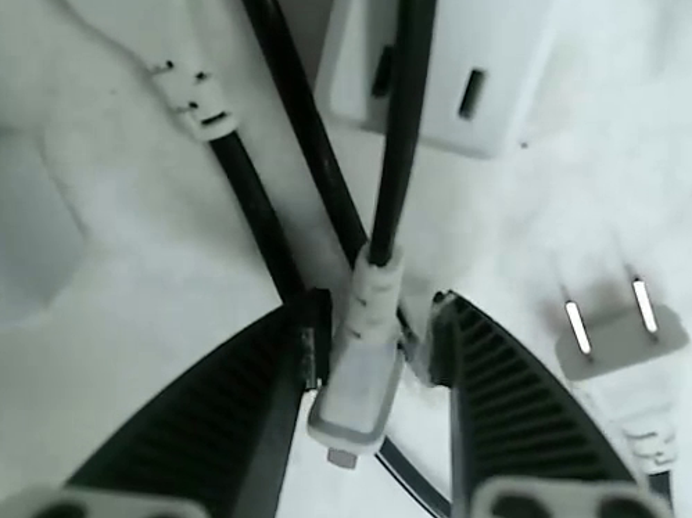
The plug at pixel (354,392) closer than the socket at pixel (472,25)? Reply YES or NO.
NO.
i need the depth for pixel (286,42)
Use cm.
9.9
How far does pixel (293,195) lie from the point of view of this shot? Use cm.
11.7
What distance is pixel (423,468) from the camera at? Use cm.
15.4
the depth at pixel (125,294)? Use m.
0.131
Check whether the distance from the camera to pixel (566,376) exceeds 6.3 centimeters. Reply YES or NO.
YES.
